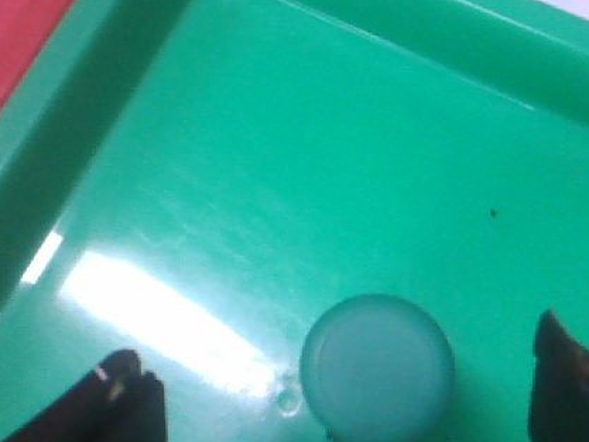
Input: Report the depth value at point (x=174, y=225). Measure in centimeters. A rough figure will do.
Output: 26
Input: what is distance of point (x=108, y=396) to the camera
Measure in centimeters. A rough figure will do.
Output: 10
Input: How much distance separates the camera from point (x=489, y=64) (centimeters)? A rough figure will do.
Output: 26
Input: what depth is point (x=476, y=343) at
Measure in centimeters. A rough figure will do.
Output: 24
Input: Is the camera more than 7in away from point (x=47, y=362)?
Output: Yes.
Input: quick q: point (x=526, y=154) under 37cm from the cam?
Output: Yes.
